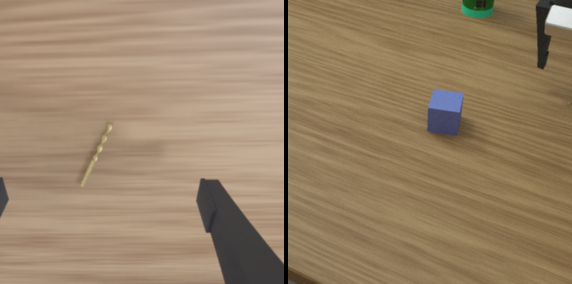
Let me know the depth of pixel x=239, y=118. Answer in mm.
Answer: Its depth is about 178 mm.
Could you estimate how far pixel x=51, y=177 is from the camera (mm)?
Answer: Looks like 197 mm.
Pixel x=257, y=32 or pixel x=132, y=222, farther from camera?
Answer: Pixel x=132, y=222 lies farther out.
Pixel x=283, y=145 closer than 100 mm to the lens? Answer yes or no.
Answer: No.
